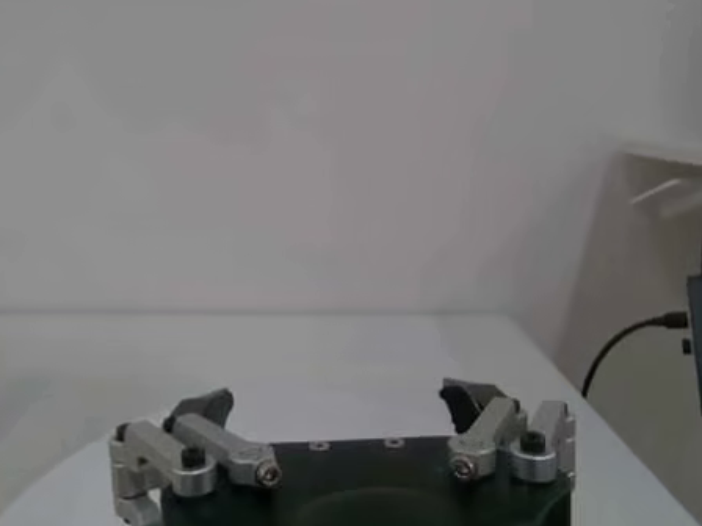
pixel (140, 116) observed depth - 0.563 m
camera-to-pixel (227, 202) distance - 0.602 m
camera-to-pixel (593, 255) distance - 0.644 m
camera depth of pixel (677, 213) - 0.579 m
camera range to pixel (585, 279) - 0.654 m
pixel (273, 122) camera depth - 0.575 m
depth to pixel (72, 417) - 0.417 m
